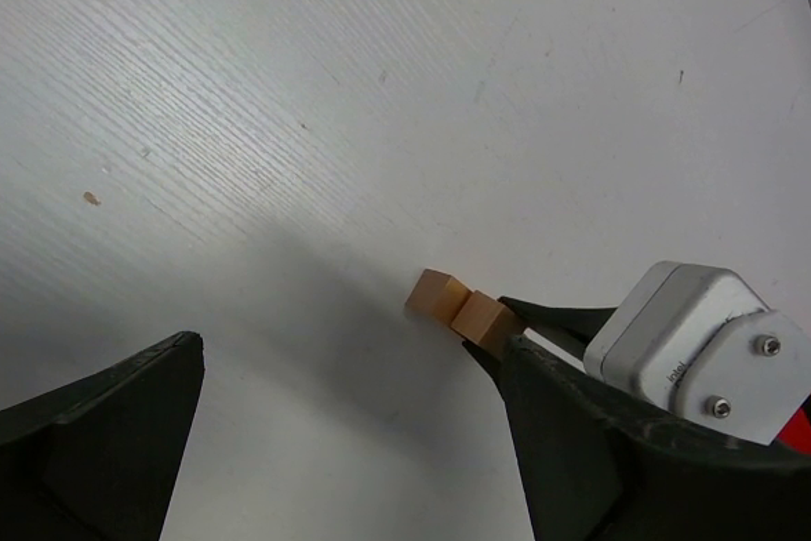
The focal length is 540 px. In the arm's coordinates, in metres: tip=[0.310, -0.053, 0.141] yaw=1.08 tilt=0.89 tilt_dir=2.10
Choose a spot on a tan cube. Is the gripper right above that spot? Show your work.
Tan cube: pixel (439, 294)
Spot straight below the gripper: (213, 284)
Offset right in the image ≈ 0.114 m
Offset up in the image ≈ -0.012 m
Image right, in the arm's axes = (cos(yaw), sin(yaw)) = (cos(1.08), sin(1.08)) = (0.471, 0.882)
Image up, in the arm's axes = (-sin(yaw), cos(yaw)) = (-0.882, 0.471)
Move = offset right × image right + offset up × image up = 0.114 × (0.471, 0.882) + (-0.012) × (-0.882, 0.471) = (0.064, 0.095) m
Target = tip + move = (0.310, -0.053) + (0.064, 0.095) = (0.374, 0.042) m
Length of the move = √(0.064² + 0.095²) = 0.115 m
Lined up (within 0.02 m)? 0.115 ≥ 0.02, so no
